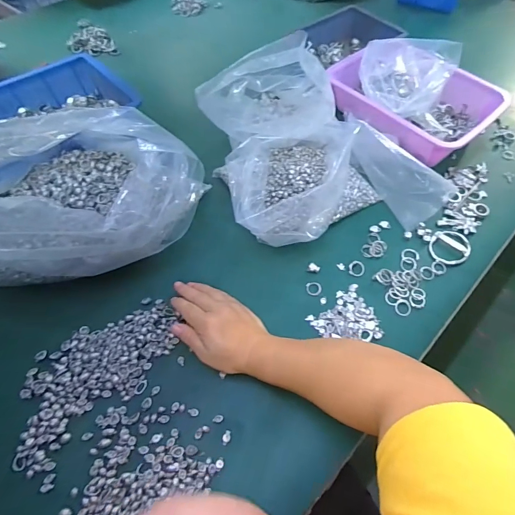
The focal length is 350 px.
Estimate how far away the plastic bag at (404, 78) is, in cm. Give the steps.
Edges: (360, 66), (458, 66)
Physical span ≈ 18.6 cm
Span in pixels = 458 − 360 = 98 px
Distance from the camera = focal length × physical span / span in pixels = 350 × 18.6 / 98 = 66.4 cm
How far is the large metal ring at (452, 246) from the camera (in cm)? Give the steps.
Edges: (428, 248), (471, 248)
Physical span ≈ 6.8 cm
Span in pixels = 471 − 428 = 43 px
Distance from the camera = focal length × physical span / span in pixels = 350 × 6.8 / 43 = 55.3 cm
